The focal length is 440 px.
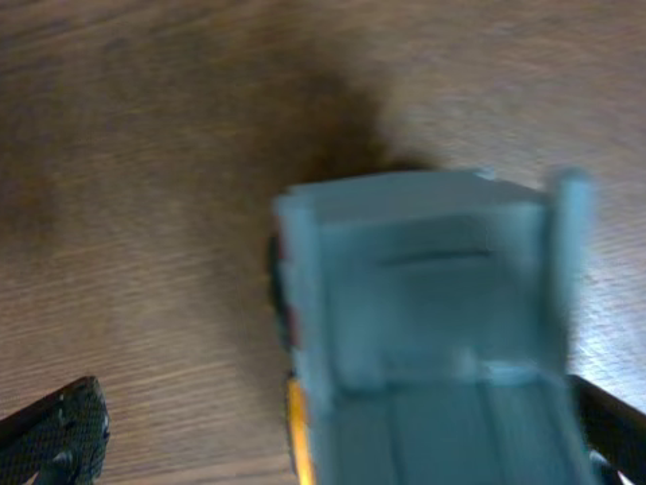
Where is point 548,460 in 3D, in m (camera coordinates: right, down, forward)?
(0.038, 0.037, 0.074)

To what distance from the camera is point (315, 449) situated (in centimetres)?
7.5

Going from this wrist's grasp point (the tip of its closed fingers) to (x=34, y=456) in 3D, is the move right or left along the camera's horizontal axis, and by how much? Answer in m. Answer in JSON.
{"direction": "left", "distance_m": 0.046}

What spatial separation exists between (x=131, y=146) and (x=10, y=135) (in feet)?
0.110

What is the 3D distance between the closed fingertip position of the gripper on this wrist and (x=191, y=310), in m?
0.060

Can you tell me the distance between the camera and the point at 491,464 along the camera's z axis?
7.3 cm

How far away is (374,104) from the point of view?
0.407 ft

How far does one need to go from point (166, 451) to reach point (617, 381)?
16.1 centimetres

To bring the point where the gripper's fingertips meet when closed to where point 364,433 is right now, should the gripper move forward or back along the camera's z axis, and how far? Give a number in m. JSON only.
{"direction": "back", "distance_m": 0.020}

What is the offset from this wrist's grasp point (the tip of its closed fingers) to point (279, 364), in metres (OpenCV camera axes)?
(-0.013, 0.006, 0.050)

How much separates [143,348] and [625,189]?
0.160 meters

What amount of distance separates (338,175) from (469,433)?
7.8cm

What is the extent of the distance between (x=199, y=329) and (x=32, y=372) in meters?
0.057

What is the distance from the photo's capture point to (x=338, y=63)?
0.396 feet

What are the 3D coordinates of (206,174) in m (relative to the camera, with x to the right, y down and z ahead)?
(-0.034, -0.020, 0.127)

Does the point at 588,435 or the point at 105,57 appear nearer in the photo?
the point at 588,435

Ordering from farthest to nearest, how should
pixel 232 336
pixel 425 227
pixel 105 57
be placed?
pixel 232 336 → pixel 105 57 → pixel 425 227

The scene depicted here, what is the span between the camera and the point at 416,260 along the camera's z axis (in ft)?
0.233

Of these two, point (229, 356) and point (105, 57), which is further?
point (229, 356)

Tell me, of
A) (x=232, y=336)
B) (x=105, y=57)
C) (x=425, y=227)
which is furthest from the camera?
(x=232, y=336)

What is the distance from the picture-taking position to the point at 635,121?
0.130m

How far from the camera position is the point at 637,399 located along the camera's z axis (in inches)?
6.17

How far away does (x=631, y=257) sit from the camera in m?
0.142

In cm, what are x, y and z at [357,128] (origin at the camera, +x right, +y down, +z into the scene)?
(1.0, -3.3, 12.6)

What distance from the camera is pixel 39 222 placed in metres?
0.128

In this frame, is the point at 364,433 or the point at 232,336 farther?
the point at 232,336

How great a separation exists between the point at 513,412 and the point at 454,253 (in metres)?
0.031
